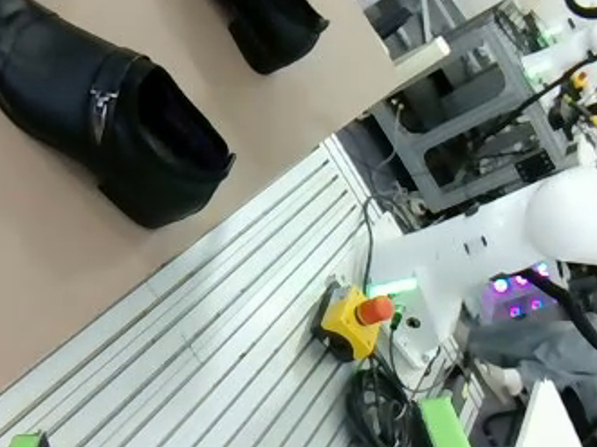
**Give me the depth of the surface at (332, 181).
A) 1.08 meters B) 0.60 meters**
A)

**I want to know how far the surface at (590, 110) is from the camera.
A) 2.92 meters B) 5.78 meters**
A)

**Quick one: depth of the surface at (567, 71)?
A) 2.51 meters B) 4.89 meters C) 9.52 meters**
A)

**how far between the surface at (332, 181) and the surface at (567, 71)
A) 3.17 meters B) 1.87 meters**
B)

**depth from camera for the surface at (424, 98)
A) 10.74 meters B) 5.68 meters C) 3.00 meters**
C)

